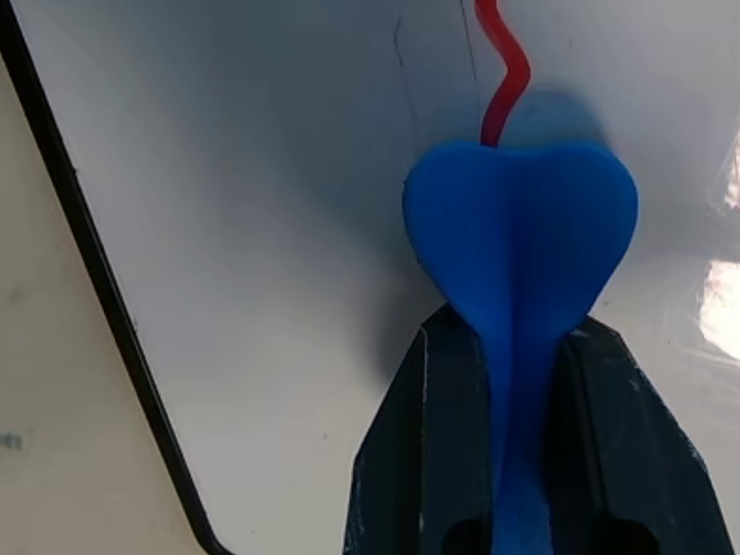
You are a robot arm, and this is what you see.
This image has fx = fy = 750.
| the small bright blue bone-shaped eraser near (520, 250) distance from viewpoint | 106 millimetres |
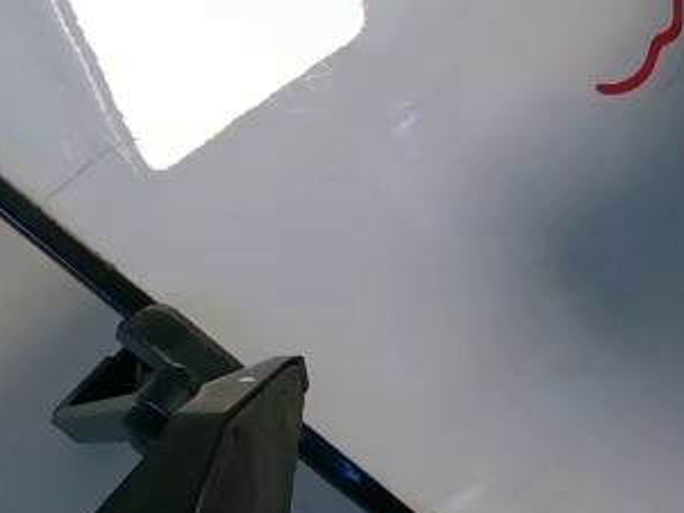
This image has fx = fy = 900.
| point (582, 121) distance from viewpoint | 126 millimetres |
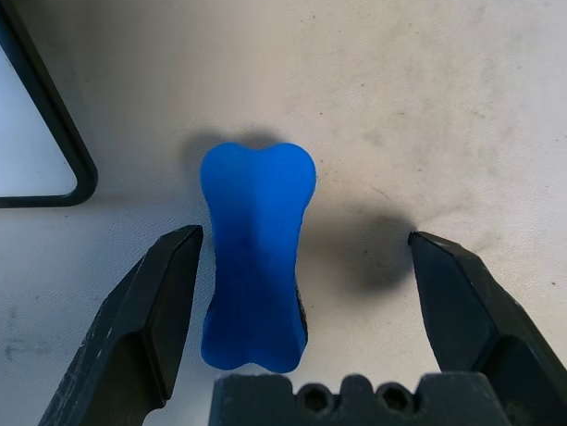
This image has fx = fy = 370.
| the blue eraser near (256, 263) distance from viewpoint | 112 millimetres |
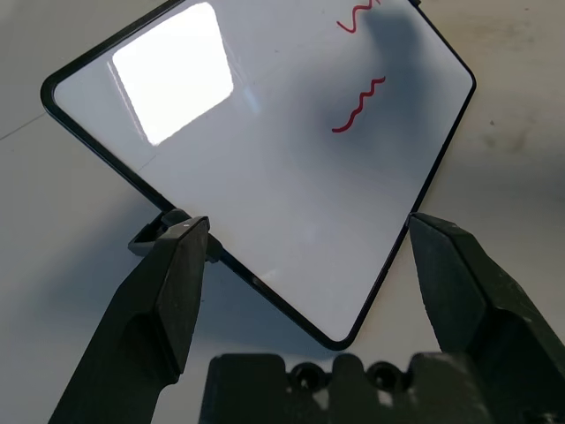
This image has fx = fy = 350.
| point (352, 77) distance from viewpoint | 151 millimetres |
